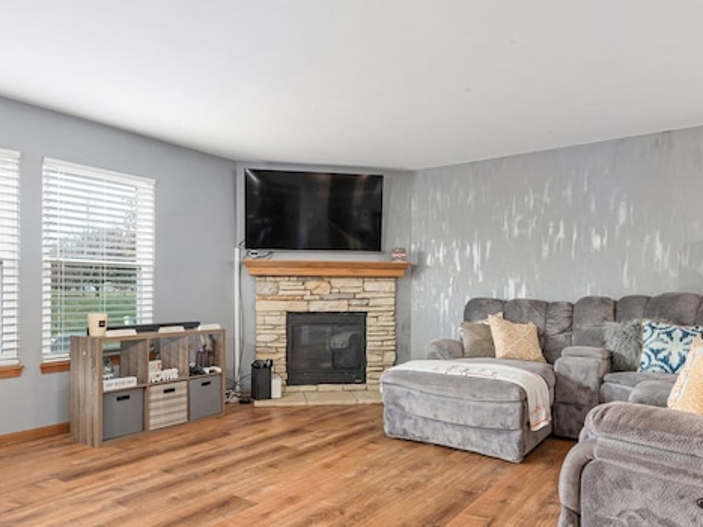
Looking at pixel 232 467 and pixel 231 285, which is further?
pixel 231 285

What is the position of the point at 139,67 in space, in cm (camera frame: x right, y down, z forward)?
(-125, -116, 317)

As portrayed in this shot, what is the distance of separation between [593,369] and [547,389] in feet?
1.22

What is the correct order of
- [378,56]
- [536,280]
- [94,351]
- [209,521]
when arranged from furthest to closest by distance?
[536,280]
[94,351]
[378,56]
[209,521]

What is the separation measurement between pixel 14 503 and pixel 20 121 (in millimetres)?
2612

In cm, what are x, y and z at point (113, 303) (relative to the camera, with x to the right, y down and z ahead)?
(-199, 34, 442)

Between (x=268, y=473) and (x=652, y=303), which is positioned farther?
(x=652, y=303)

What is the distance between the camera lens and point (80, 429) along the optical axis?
12.3 feet

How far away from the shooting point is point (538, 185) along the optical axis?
4.94 metres

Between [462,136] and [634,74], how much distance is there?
1.58 meters

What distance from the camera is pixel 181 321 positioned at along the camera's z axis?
4901 mm

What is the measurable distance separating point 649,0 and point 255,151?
358 cm

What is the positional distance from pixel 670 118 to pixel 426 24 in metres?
2.47

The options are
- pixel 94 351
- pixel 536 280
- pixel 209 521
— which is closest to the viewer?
pixel 209 521

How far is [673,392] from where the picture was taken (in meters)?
2.13

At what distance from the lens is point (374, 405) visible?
483 centimetres

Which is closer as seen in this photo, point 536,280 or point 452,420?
point 452,420

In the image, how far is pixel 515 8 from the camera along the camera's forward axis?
2.41m

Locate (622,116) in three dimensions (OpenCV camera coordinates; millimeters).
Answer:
(2078, -1121, 3905)

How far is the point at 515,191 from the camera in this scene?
5.08 meters

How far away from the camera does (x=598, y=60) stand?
9.63 feet

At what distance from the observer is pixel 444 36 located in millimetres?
2712

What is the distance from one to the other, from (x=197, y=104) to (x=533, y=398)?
3.08 meters
